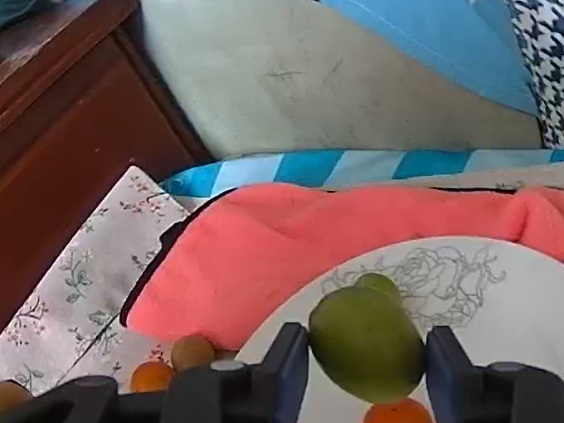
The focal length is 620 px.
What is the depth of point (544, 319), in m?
0.273
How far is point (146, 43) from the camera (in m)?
0.522
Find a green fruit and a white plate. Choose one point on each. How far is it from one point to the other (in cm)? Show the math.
Green fruit: pixel (364, 337), depth ~ 13.8 cm
White plate: pixel (512, 303), depth ~ 28.8 cm
Gap in the image plane ~ 7.4 cm
Depth gap = 28.8 - 13.8 = 15.0 cm
Distance = sqrt(gap in the image plane**2 + depth gap**2) = sqrt(7.4**2 + 15.0**2) = 16.7 cm
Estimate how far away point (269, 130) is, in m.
0.522
